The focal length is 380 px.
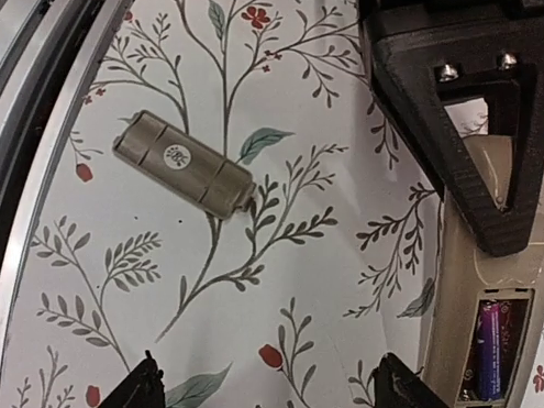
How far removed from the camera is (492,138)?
0.115 m

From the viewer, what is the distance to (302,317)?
147mm

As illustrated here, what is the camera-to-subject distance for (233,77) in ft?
0.556

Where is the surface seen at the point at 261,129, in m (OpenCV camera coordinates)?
(-0.005, -0.033, 0.166)

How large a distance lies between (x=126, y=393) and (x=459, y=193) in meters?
0.109

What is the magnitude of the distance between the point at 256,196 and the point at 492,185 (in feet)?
0.304

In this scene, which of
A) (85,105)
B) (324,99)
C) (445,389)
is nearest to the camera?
(445,389)

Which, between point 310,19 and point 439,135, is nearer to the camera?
point 439,135

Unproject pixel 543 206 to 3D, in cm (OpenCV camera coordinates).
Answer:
(9.7, 0.2, 11.0)

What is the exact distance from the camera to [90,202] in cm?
13.6

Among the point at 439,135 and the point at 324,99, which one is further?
the point at 324,99

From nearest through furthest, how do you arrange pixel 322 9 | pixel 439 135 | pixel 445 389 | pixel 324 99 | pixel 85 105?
1. pixel 439 135
2. pixel 445 389
3. pixel 85 105
4. pixel 324 99
5. pixel 322 9

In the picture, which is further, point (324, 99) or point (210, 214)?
point (324, 99)

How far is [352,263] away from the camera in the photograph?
0.160 m

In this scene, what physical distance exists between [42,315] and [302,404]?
10.7 cm

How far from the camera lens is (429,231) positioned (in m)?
0.176

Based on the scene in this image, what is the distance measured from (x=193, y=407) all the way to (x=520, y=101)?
0.520ft

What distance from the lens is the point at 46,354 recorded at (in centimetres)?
11.5

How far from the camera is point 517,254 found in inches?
4.51

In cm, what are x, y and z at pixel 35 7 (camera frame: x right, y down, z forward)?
(-12.5, -10.2, 15.1)

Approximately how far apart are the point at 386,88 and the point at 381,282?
0.294 ft

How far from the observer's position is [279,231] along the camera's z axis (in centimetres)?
15.4

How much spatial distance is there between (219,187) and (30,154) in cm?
8.4
